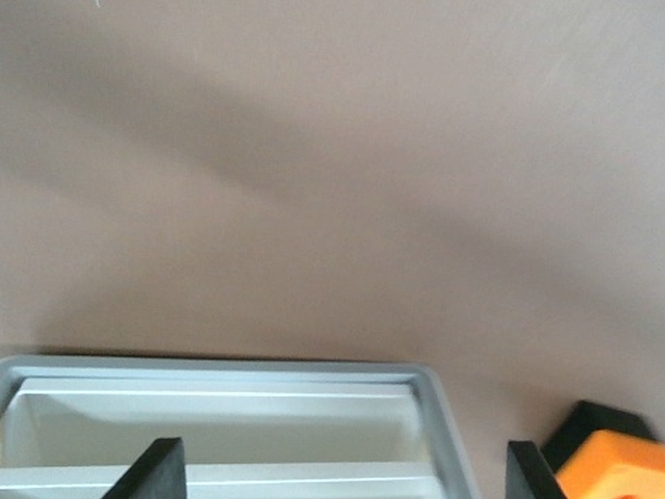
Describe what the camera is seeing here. A plain, brownish-pink surface with soft shadows fills most of the view. At the bottom left is part of a white container-like object with a grey rim, and at the bottom right is part of an orange and black object. Two dark gripper tips poke in from the bottom edge.
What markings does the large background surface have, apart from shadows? Almost none; it looks mostly plain
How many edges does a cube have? 12 edges
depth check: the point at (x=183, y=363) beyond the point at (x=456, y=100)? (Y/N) Y
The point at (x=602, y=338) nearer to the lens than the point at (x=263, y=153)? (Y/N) N
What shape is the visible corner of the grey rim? The corner of the grey rim is rounded.
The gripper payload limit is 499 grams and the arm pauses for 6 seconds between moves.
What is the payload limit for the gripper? 499 grams
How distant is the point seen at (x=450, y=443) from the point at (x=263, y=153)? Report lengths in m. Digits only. 0.205
